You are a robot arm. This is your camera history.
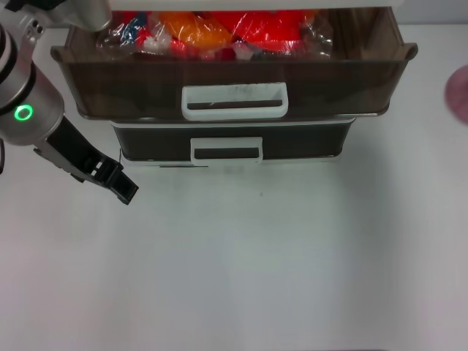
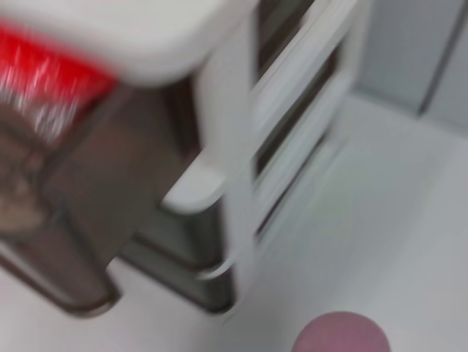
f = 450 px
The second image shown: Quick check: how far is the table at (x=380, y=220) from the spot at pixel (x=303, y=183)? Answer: roughly 83 millimeters
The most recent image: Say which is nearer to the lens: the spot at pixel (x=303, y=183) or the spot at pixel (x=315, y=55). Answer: The closer one is the spot at pixel (x=315, y=55).
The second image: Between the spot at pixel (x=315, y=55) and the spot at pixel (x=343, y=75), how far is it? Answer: Estimated: 116 millimeters.
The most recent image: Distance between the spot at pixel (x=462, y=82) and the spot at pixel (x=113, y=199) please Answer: About 390 millimeters, straight-line.
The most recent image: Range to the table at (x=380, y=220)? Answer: Around 433 millimeters.
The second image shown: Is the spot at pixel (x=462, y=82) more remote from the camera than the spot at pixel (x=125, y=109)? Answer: yes
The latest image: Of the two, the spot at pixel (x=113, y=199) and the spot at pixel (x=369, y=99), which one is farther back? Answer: The spot at pixel (x=369, y=99) is further away.
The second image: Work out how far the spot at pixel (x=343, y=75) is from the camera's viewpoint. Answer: The camera is 391 millimeters from the spot at pixel (x=343, y=75).
